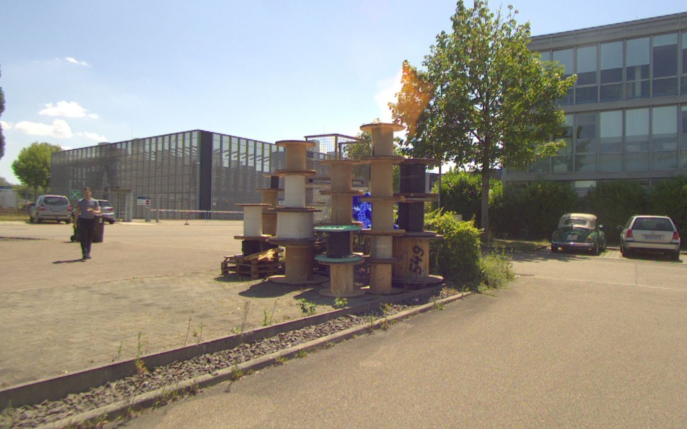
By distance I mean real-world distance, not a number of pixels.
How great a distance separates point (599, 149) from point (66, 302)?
2698 cm

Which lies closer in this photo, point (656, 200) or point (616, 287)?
point (616, 287)

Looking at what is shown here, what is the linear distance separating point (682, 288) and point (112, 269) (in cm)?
1177

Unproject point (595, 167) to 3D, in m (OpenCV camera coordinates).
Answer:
(13.58, -2.43, 26.91)

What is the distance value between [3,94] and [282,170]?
13.2 metres

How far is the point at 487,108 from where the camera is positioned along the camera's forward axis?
68.0 ft

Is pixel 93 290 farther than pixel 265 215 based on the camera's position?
No

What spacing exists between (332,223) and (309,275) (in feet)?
4.54

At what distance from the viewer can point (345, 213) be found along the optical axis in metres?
8.97

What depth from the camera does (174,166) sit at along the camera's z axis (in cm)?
5284

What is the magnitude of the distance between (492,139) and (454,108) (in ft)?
11.1

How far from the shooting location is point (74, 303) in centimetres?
699

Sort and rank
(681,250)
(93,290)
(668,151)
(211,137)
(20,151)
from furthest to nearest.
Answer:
1. (20,151)
2. (211,137)
3. (668,151)
4. (681,250)
5. (93,290)

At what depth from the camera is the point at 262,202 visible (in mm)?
10143

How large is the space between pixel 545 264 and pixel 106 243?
13695mm

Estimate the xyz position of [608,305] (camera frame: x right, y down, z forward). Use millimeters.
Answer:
(4330, 1421, 8157)

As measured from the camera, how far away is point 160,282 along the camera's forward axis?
8.98 metres

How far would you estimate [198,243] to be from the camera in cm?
1751

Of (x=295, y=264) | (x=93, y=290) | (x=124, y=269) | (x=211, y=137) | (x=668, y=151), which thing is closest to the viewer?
(x=93, y=290)

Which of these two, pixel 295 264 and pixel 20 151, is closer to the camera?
pixel 295 264

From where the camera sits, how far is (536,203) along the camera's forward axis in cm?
2425

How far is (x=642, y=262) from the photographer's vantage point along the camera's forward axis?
49.7 feet

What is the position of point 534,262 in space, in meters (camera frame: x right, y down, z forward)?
(5.52, 1.34, 14.40)
